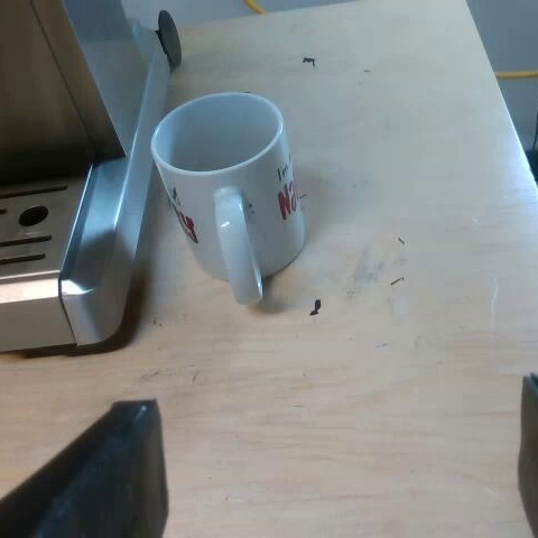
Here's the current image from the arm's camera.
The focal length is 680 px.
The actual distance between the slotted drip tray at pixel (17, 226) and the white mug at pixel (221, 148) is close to 5.4 inches.
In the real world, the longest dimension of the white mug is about 4.8 inches.
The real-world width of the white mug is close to 3.0 inches.
